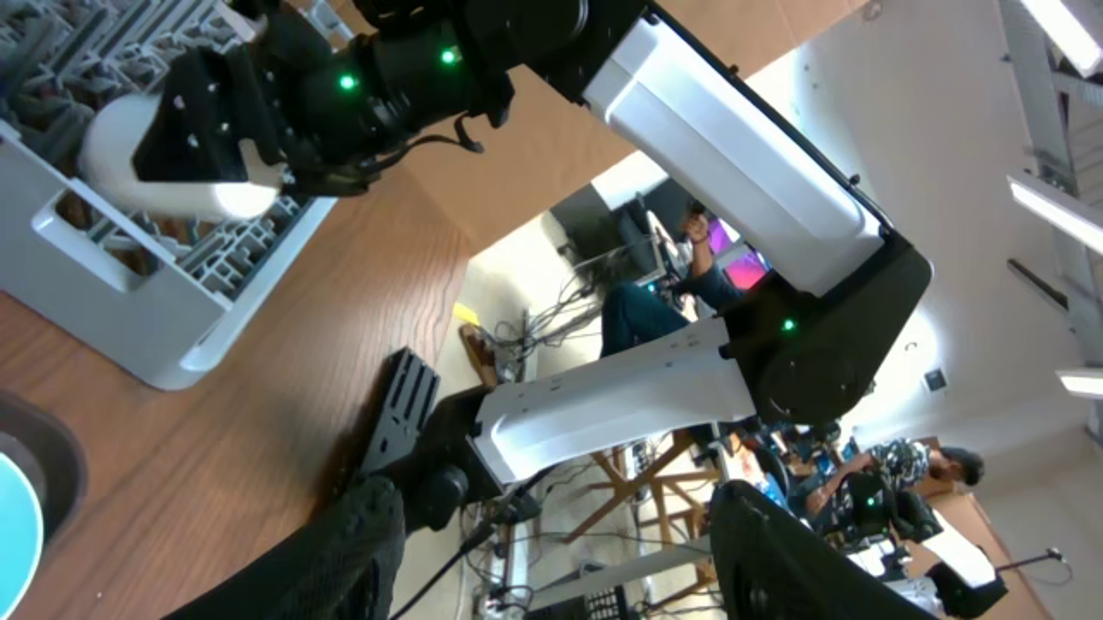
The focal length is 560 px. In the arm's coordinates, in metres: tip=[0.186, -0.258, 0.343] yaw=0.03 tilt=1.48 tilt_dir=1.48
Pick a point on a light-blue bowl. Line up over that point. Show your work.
Light-blue bowl: at (21, 514)
Spot straight below the gripper: below the picture
Gap right in the picture ≈ -0.028 m
Gap up in the picture ≈ 0.106 m
Picture right, in the arm's axes = (cos(yaw), sin(yaw)) = (cos(0.03), sin(0.03)) = (1.000, 0.030)
Picture up, in the arm's axes = (-sin(yaw), cos(yaw)) = (-0.030, 1.000)
Move = gap right · picture right + gap up · picture up = -0.028 · (1.000, 0.030) + 0.106 · (-0.030, 1.000) = (-0.031, 0.105) m
Target = tip + move = (0.186, -0.258) + (-0.031, 0.105) = (0.155, -0.153) m
Distance to move = √((-0.031)² + 0.105²) = 0.109 m
Already lined up (within 0.02 m)? 0.109 ≥ 0.02, so no
